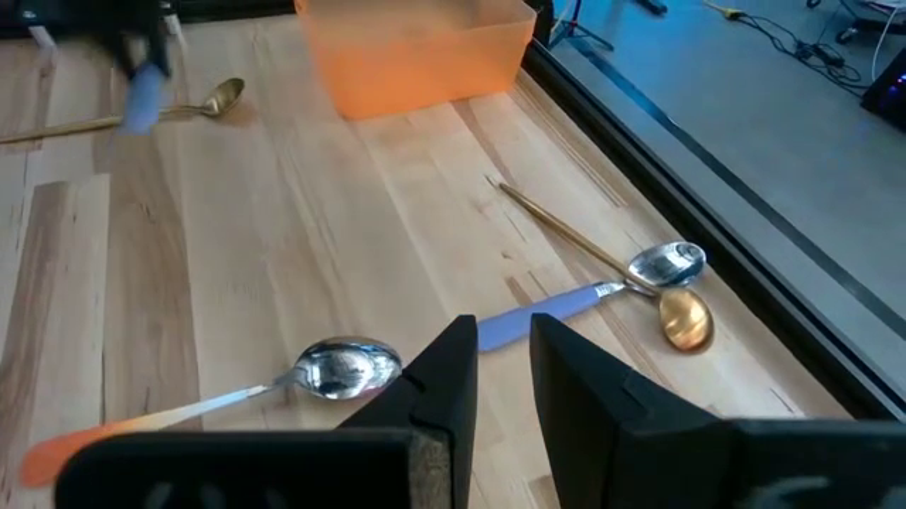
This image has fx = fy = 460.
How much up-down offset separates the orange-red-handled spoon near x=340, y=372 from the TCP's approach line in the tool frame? 8 cm down
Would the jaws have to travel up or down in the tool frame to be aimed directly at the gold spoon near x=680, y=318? down
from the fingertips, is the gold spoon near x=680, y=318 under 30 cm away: yes
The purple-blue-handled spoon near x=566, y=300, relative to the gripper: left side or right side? right
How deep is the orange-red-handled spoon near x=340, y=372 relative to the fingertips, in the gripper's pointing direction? approx. 11 cm
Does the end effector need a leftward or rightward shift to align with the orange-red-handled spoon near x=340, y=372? left
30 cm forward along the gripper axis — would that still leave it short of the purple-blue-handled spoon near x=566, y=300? no
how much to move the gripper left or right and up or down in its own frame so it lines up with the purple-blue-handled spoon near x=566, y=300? 5 cm right, 7 cm down
